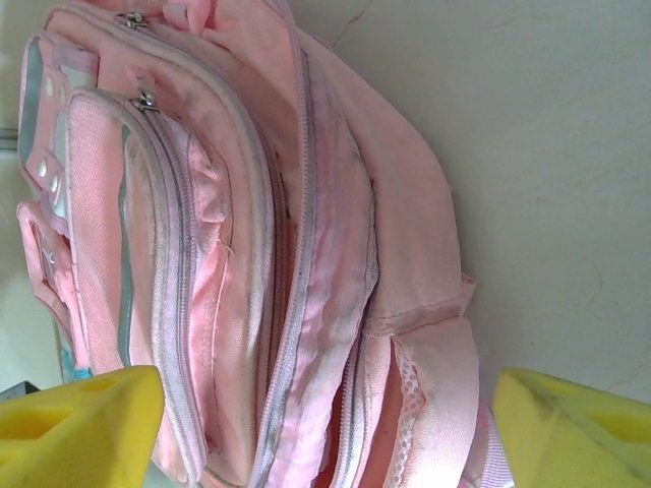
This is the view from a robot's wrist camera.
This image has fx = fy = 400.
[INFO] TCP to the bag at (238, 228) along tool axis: 7 cm
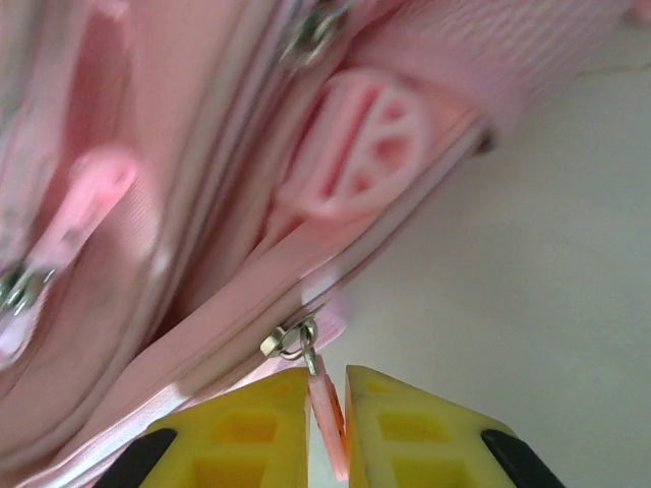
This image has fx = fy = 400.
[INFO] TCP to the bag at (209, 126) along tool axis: 1 cm
